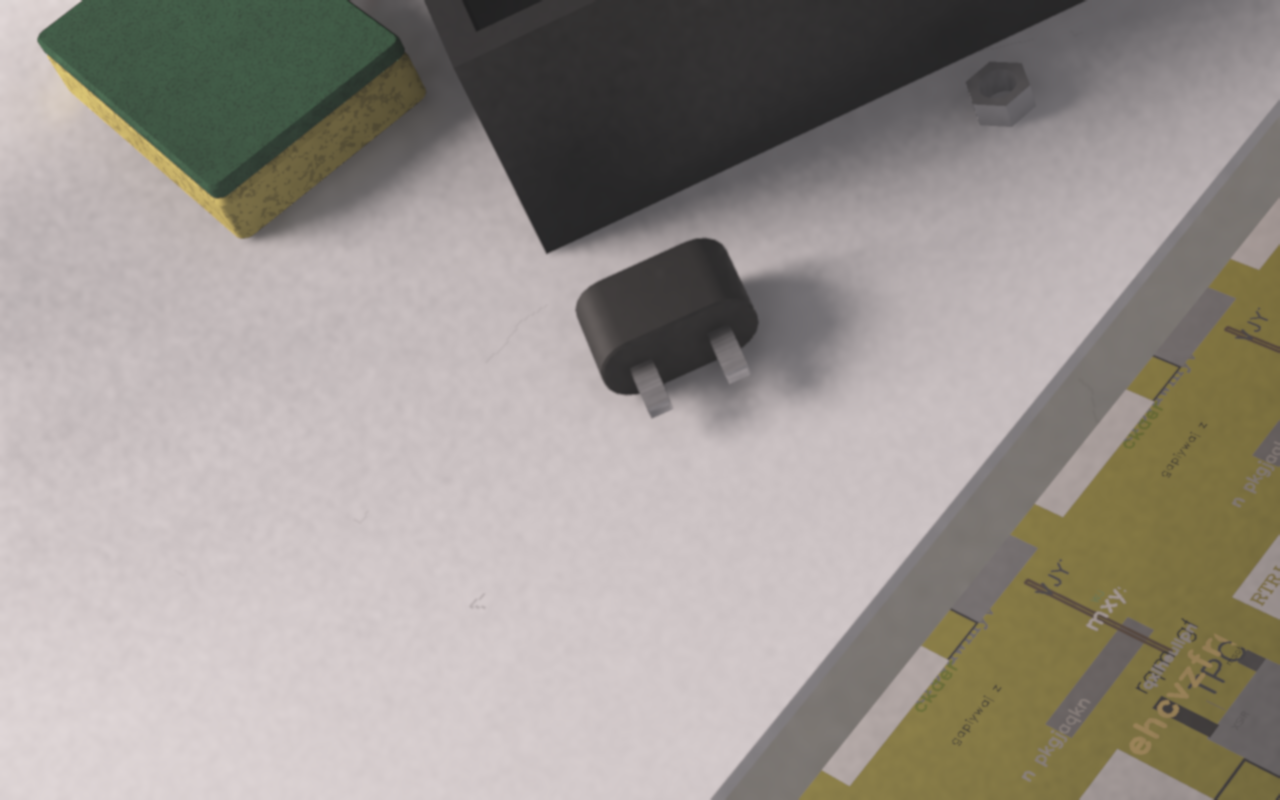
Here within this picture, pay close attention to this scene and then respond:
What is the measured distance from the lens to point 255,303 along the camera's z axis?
81.0 cm

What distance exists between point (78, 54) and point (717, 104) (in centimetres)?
21.9

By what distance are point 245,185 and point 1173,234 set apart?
268 mm

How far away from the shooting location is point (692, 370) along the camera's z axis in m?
0.741

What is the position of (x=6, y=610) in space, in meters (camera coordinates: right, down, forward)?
(-0.172, 0.057, 0.764)

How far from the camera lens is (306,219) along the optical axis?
32.49 inches

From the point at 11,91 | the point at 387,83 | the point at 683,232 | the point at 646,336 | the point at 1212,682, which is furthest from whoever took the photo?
the point at 1212,682

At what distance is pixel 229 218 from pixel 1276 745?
3.422 ft

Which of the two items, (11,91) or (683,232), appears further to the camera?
(11,91)

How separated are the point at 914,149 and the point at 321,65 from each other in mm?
181

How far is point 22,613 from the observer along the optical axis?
2.500 feet

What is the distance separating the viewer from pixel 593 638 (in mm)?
698

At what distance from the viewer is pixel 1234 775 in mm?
1691

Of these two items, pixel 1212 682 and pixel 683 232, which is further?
pixel 1212 682

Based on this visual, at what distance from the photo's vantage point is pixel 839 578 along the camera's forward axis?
0.686 metres

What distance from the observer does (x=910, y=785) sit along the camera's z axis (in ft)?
5.757

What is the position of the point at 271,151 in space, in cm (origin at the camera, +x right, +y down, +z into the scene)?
(-10.6, -7.2, 81.4)

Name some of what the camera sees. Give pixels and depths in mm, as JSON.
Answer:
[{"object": "nut", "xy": [997, 83], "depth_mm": 769}, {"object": "sponge", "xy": [236, 91], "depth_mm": 832}]
